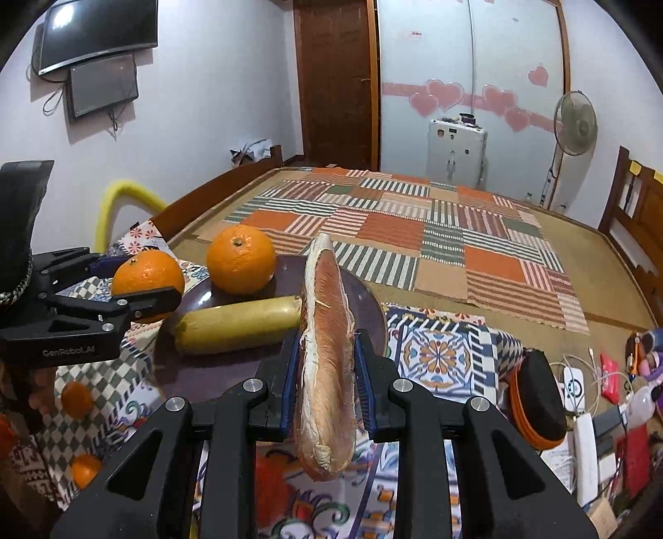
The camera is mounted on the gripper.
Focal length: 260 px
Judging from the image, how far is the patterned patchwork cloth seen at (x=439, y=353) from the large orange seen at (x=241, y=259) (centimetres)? Best guess: 18.5 centimeters.
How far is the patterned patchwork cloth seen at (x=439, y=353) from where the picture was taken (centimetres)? It's 19.1 centimeters away.
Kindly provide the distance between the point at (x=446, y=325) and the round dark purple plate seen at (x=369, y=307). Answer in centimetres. Best guess: 7.7 centimeters.
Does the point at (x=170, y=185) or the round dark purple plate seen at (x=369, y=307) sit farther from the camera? Probably the point at (x=170, y=185).
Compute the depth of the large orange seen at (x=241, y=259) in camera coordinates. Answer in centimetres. About 21.1 centimeters.
